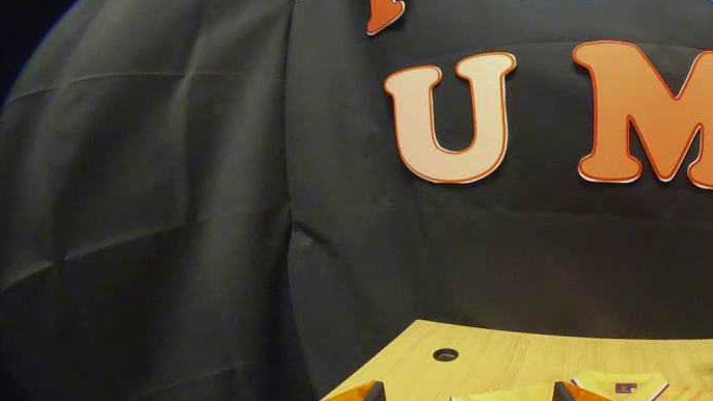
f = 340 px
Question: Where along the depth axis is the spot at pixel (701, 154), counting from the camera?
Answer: approximately 35.0cm

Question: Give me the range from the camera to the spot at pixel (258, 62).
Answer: approximately 93.7cm

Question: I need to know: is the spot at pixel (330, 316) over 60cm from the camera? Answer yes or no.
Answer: yes

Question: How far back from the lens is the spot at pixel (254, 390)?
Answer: approximately 73.4cm

